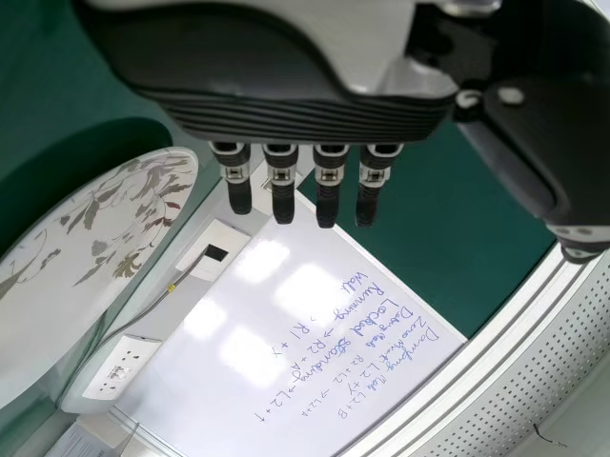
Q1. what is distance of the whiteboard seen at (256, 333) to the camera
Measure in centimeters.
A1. 65

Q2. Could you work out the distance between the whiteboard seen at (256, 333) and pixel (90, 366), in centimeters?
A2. 32

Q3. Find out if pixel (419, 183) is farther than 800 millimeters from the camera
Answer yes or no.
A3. No.

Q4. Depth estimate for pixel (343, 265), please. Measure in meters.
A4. 0.62

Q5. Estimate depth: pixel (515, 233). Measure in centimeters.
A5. 61

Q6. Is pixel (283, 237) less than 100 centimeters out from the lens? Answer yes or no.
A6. Yes.

